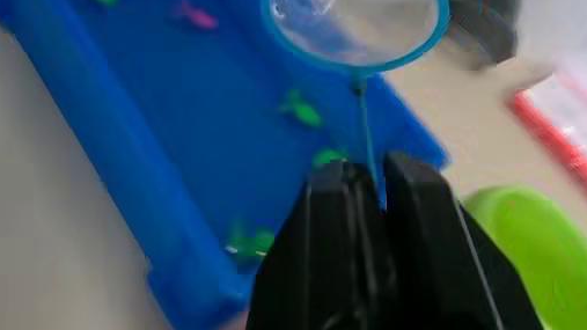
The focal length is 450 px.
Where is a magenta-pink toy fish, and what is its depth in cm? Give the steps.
Pixel: (197, 16)
Endpoints: (179, 6), (213, 28)
Size in pixels = sqrt((213 - 179)^2 + (28 - 6)^2) = 40 px
Physical size ≈ 3.2 cm
Depth = focal length * physical size / size in pixels = 450 * 3.2 / 40 = 36.0 cm
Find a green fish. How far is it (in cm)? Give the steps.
Pixel: (302, 110)
Endpoints: (286, 99), (321, 118)
Size in pixels = sqrt((321 - 286)^2 + (118 - 99)^2) = 40 px
Physical size ≈ 3.1 cm
Depth = focal length * physical size / size in pixels = 450 * 3.1 / 40 = 34.9 cm
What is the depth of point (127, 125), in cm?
21.2
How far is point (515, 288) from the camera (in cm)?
6.3
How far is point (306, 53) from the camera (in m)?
0.165
